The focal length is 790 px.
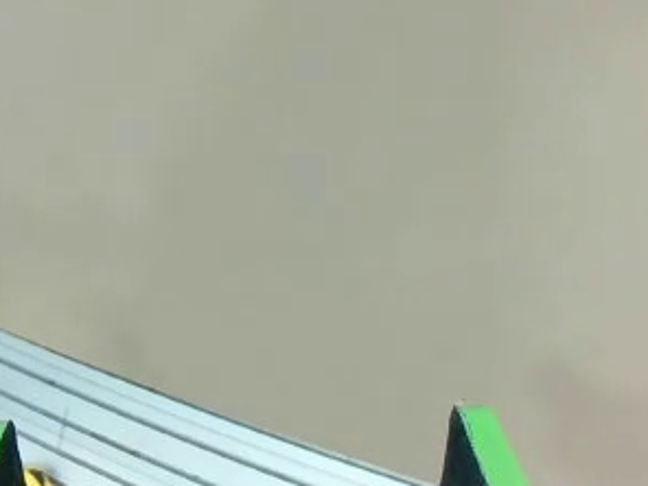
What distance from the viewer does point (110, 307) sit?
51.3cm

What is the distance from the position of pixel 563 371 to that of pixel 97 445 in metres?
0.432

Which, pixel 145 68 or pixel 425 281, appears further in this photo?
pixel 145 68

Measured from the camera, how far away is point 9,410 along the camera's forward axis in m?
0.708

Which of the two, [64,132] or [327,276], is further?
[64,132]

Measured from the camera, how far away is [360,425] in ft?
1.491

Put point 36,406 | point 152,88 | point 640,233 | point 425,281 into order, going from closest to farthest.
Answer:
point 640,233
point 425,281
point 152,88
point 36,406

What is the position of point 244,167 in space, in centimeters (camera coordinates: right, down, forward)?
(-4.9, -4.6, 48.4)

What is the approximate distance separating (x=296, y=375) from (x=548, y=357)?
147 mm

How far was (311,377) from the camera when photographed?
46.5 cm

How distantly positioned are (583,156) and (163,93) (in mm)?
267

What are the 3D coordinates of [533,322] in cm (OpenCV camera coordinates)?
(11.4, 4.4, 42.4)

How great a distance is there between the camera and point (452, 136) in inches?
17.38

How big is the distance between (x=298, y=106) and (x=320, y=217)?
69 mm

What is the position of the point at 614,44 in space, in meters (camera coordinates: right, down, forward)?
(0.162, -0.106, 0.411)

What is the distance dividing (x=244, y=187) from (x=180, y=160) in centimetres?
4.8

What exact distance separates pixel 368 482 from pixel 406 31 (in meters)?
0.333

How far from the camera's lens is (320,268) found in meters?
0.466

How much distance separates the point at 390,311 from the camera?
1.478ft

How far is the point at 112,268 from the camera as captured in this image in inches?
20.25

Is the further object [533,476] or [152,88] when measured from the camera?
[152,88]

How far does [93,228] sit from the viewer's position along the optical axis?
20.50 inches

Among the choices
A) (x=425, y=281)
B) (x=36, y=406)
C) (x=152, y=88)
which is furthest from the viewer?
(x=36, y=406)
